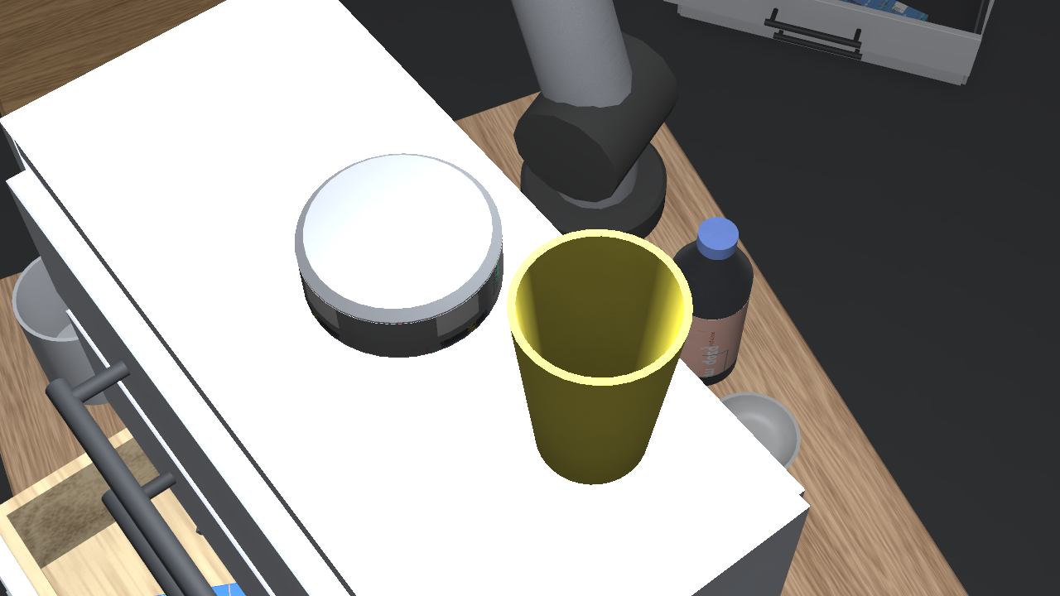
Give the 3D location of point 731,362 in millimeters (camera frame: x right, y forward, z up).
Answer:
(163, 1280, -53)

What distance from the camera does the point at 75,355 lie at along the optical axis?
1.218 m

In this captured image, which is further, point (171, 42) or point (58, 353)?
point (58, 353)

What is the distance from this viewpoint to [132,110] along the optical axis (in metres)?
0.723

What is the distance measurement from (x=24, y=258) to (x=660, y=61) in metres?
1.517

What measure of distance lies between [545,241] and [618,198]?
0.667 meters

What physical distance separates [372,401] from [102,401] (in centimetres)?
70.2

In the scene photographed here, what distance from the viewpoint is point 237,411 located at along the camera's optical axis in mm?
636

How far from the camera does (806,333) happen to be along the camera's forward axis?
241.3cm

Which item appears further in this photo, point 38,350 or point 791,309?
point 791,309

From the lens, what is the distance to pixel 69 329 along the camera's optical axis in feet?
4.325

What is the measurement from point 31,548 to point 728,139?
184.9cm

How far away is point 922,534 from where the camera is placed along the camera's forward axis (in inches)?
47.95

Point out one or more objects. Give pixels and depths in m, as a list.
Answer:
- can [400,255]: 0.635 m
- bottle [715,299]: 1.188 m

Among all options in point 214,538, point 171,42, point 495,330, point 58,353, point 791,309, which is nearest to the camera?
point 495,330

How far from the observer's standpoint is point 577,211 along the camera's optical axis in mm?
1344

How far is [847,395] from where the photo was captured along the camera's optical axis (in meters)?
2.353

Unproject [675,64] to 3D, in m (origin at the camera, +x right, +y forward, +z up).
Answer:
(0.249, 2.710, 0.400)
